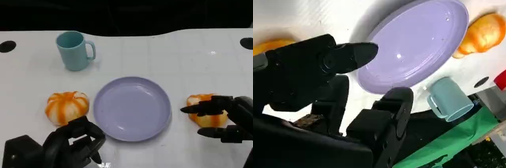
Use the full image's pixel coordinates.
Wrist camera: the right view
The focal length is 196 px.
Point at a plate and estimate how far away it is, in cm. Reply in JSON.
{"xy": [417, 38], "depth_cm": 31.4}
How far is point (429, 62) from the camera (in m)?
0.377
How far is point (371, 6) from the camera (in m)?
0.226
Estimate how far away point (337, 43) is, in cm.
24.9
